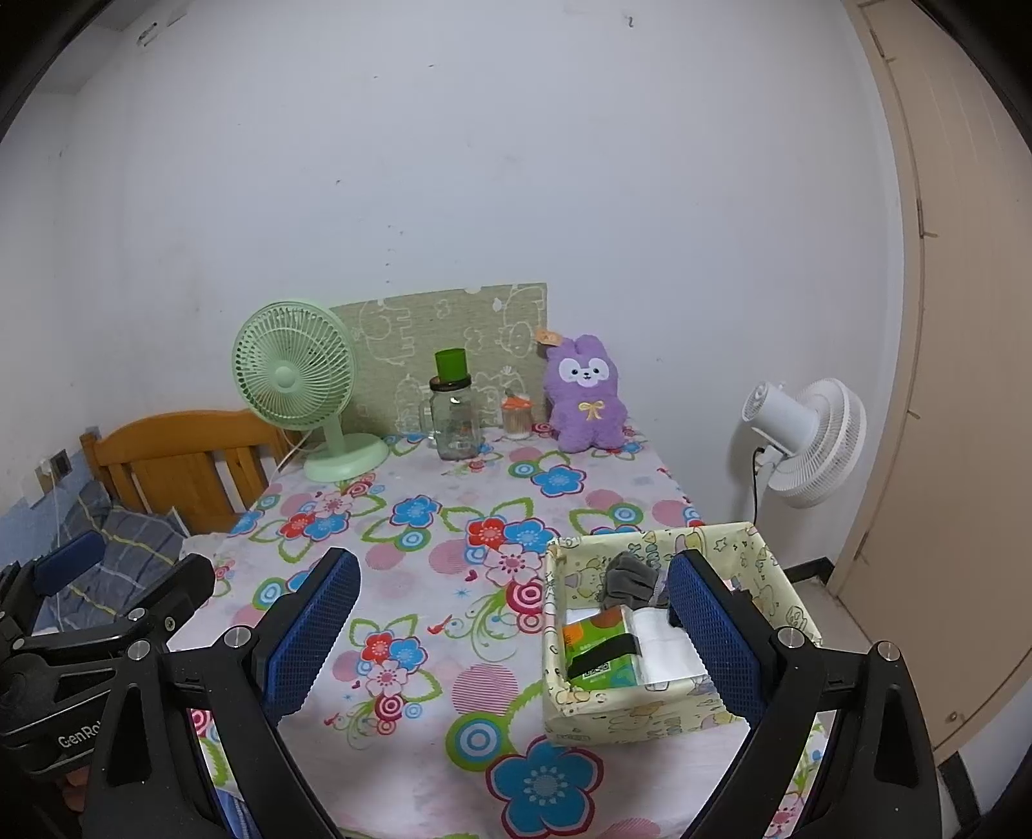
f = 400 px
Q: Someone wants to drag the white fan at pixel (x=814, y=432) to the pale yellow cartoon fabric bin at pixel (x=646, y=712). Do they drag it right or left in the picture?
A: left
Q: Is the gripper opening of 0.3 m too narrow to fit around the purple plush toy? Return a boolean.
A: false
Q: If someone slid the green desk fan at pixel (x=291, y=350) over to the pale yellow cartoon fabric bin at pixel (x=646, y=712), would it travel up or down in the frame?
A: down
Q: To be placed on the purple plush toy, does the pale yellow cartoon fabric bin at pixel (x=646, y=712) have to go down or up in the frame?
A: up
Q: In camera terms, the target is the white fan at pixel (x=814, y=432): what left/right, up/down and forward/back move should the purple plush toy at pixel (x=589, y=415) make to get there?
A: right: 0.478 m, then down: 0.027 m, then back: 0.038 m
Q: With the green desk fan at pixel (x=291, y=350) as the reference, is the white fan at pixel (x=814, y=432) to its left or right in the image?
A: right
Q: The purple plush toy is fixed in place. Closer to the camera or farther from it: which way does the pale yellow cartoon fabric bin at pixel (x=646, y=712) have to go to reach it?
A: farther
